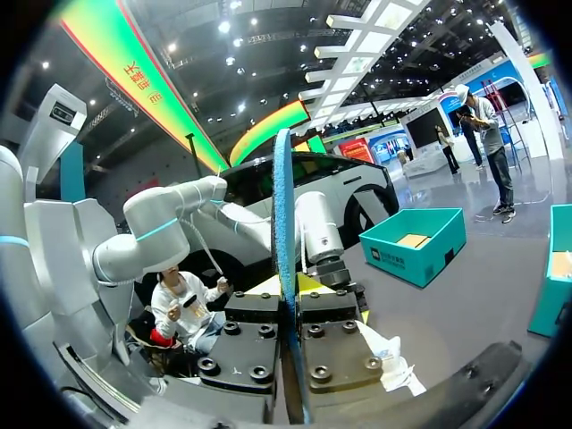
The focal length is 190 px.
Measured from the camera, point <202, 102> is 512.8 cm away.
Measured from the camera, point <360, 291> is 39.5 cm away.
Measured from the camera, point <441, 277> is 42.1 cm away.
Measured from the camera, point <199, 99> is 498.8 cm away.
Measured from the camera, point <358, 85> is 655.3 cm away.
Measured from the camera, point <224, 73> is 451.1 cm away.
